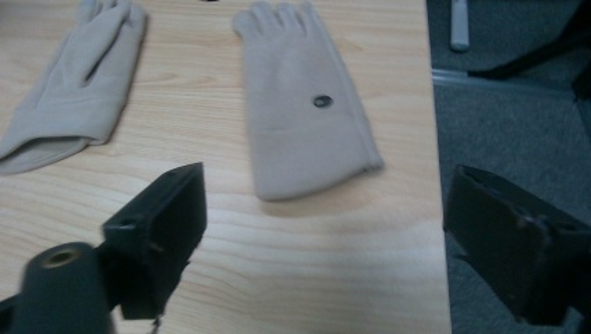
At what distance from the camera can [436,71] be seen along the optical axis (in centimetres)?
118.4

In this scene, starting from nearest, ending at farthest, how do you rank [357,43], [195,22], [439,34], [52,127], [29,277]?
[29,277], [52,127], [357,43], [195,22], [439,34]

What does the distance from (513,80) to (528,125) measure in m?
0.23

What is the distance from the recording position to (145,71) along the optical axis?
0.28 m

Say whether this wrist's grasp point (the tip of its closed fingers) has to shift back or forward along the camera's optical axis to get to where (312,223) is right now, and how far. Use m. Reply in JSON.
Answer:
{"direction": "forward", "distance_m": 0.074}

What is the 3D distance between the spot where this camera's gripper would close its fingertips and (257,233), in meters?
0.09

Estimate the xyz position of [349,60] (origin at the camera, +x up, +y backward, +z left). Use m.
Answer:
(0.098, -0.280, -0.050)

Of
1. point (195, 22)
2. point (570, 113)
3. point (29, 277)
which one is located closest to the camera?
point (29, 277)

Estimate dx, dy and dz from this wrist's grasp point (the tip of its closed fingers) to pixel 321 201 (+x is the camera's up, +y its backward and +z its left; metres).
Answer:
(-0.016, -0.082, -0.008)

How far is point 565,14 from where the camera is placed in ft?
4.53

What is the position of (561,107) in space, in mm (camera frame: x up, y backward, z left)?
(205, -1048, -927)

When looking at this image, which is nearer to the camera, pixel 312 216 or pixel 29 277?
pixel 29 277

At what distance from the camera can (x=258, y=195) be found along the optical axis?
0.637 feet

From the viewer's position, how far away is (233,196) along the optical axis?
200 millimetres

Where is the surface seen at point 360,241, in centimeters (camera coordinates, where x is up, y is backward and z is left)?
(-4.4, -17.8, -3.8)

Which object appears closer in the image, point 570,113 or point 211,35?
point 211,35

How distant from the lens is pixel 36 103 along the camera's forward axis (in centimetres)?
25.1

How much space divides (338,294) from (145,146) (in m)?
0.17

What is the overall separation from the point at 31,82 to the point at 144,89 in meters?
0.12

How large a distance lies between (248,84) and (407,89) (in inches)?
5.18

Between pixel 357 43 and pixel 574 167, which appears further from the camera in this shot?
pixel 574 167

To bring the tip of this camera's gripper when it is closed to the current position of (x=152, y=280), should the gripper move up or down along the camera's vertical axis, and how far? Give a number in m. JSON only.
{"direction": "down", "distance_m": 0.019}

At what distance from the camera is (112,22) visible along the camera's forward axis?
29.8 centimetres

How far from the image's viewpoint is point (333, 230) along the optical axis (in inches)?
7.18

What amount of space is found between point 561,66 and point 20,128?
5.258 feet

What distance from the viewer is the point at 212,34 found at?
31.8 cm

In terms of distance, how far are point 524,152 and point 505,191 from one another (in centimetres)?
110.6
